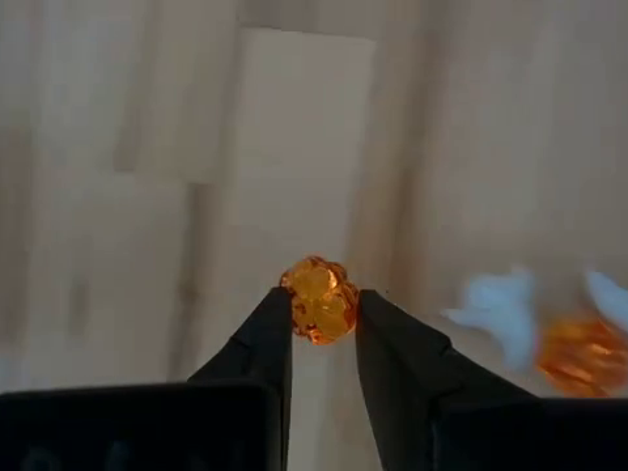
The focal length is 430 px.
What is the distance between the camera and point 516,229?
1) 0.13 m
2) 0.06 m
1
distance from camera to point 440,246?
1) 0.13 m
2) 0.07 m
1
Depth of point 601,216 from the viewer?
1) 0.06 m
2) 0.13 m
2
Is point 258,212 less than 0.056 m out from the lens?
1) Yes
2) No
2
